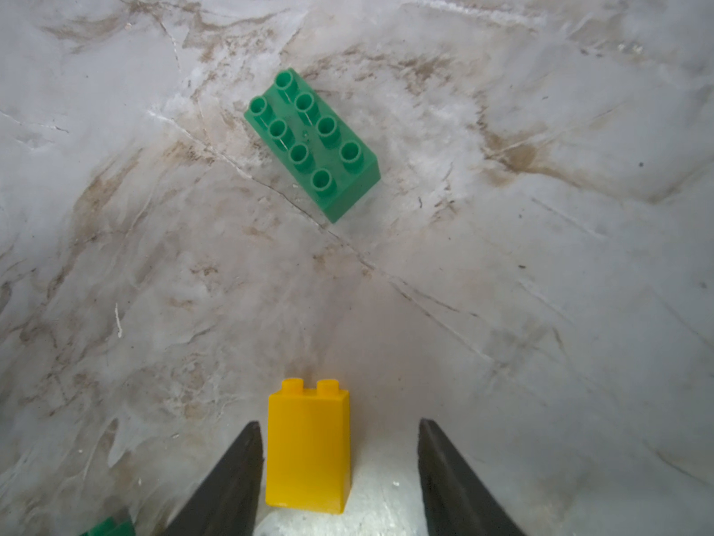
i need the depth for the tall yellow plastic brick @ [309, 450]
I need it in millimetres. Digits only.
117
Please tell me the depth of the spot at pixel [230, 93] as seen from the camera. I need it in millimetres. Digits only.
169
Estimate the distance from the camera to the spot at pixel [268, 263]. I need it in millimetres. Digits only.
149
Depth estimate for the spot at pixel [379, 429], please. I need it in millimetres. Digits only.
129
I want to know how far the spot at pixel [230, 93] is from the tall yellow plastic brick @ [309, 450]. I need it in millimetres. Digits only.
177
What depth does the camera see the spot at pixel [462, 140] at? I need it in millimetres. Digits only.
141
